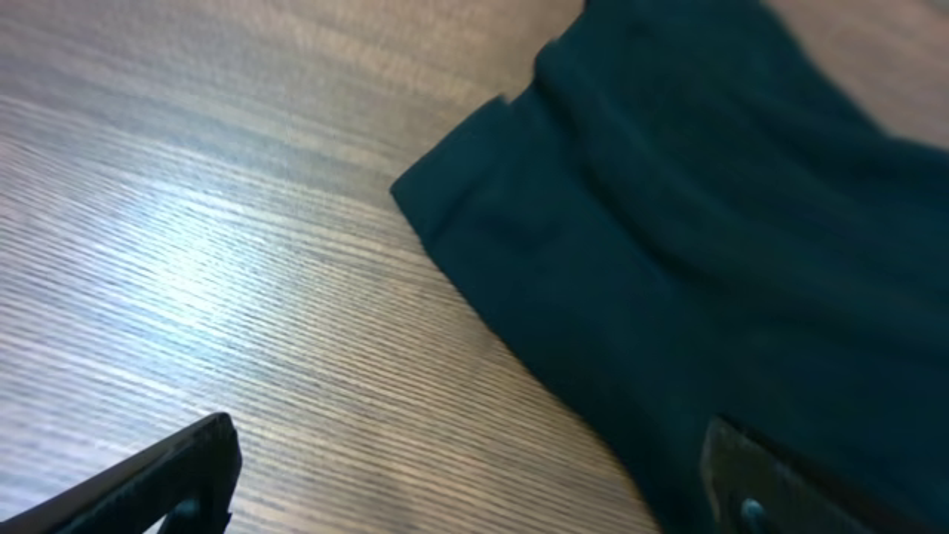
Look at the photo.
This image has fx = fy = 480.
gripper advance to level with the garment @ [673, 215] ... 6 inches
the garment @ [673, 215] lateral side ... right
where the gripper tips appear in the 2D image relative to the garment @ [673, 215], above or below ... below
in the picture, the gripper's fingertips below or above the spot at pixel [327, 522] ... above
